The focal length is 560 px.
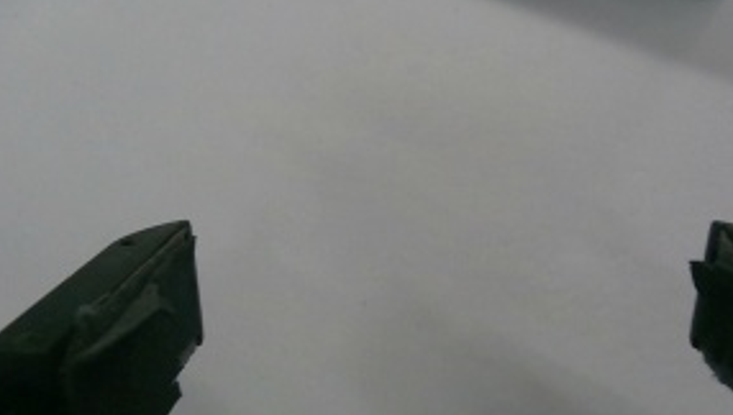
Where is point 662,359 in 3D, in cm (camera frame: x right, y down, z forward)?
(7.3, 3.7, 13.2)

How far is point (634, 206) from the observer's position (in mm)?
155

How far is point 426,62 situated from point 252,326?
105 mm

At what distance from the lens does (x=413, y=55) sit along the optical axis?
194 millimetres

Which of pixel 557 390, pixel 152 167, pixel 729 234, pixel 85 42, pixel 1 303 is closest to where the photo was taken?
pixel 729 234

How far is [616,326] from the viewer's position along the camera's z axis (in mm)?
137

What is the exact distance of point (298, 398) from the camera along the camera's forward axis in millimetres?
136

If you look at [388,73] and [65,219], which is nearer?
[65,219]

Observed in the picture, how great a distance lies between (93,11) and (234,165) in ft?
0.329

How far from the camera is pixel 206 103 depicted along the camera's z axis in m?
0.189

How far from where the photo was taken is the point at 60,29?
21.5 cm

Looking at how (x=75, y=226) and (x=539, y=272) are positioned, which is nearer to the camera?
(x=539, y=272)

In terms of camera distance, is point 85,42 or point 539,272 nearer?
point 539,272

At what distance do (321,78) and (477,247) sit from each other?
0.268ft

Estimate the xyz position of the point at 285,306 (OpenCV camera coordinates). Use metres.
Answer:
(-0.021, 0.026, 0.149)

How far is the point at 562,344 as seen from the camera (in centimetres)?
13.7

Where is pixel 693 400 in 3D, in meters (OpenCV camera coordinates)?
(0.077, 0.046, 0.127)

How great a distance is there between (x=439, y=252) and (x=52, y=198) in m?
0.118

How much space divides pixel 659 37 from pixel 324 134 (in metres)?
0.122

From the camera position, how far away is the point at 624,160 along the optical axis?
0.163 meters

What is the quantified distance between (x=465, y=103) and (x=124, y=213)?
0.362ft

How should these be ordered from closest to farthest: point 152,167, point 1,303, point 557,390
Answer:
point 557,390
point 1,303
point 152,167

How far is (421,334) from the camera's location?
0.464 feet
